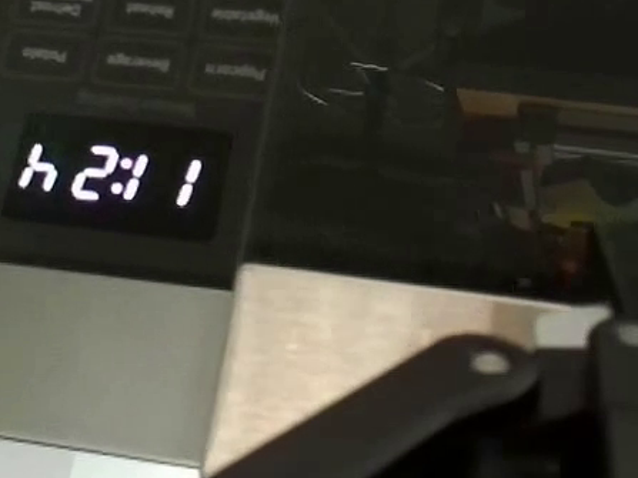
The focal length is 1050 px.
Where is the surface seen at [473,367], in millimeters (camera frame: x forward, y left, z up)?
(117, -17, -14)

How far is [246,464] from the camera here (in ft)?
0.342

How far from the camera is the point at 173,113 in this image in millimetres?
249

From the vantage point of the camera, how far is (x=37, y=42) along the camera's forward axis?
10.22 inches

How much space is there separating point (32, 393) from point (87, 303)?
0.073ft

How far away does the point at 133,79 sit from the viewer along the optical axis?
253mm

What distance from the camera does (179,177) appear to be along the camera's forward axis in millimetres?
245

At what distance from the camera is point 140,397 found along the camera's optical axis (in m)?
0.234

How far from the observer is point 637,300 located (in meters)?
0.135

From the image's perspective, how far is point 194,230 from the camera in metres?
0.242

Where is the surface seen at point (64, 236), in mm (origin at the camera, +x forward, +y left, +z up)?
(247, 57, 1)
